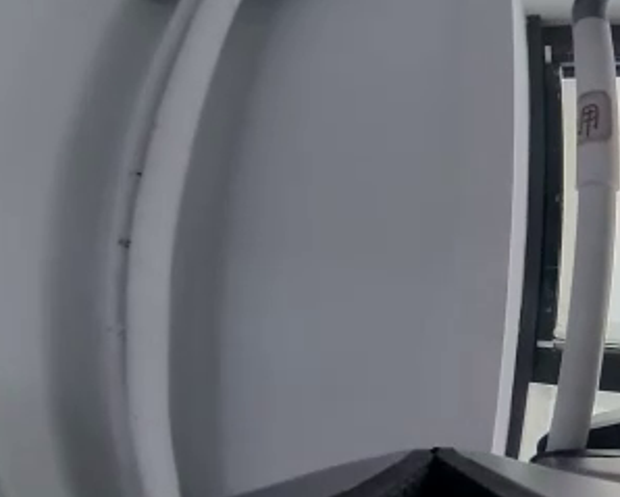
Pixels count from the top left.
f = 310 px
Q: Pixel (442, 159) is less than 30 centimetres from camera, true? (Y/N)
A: N
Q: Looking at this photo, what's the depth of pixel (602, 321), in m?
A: 0.094 metres.
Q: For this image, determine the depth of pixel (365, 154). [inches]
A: Maybe 22.8 inches.
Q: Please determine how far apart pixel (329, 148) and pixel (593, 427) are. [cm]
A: Estimated: 63.2 centimetres.
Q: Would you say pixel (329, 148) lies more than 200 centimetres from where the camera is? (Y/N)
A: N
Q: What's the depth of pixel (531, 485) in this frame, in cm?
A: It's roughly 5.4 centimetres from the lens.
